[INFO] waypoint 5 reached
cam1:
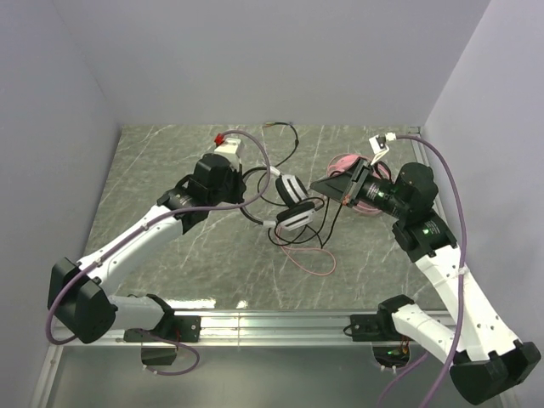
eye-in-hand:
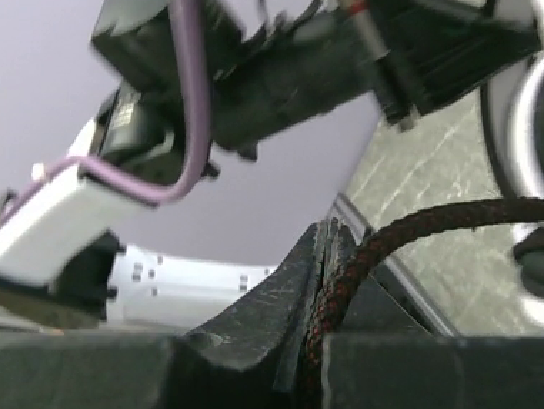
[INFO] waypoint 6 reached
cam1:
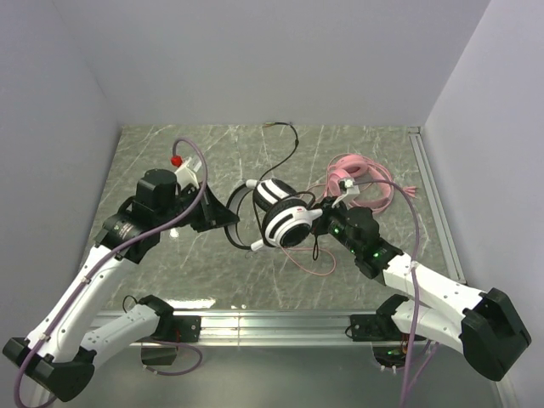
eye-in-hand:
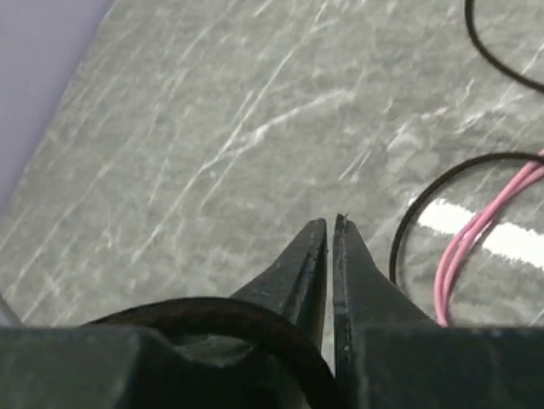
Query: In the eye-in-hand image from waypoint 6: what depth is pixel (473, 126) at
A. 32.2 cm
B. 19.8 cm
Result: A. 32.2 cm
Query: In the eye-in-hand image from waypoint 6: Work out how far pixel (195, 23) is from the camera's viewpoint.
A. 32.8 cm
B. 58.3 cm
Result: B. 58.3 cm
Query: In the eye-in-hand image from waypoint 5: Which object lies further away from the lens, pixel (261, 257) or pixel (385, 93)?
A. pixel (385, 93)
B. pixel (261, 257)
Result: B. pixel (261, 257)
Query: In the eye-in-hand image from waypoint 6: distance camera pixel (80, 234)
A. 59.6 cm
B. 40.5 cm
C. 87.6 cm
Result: A. 59.6 cm
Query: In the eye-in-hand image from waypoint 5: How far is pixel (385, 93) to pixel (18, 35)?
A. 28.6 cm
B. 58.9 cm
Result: B. 58.9 cm
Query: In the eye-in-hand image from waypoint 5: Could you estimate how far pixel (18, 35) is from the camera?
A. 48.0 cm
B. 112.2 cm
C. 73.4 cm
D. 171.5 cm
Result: C. 73.4 cm
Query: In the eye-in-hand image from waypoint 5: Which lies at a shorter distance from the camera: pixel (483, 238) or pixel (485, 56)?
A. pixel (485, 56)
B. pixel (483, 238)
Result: A. pixel (485, 56)
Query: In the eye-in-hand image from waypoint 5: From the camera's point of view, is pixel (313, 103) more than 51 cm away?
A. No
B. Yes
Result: A. No
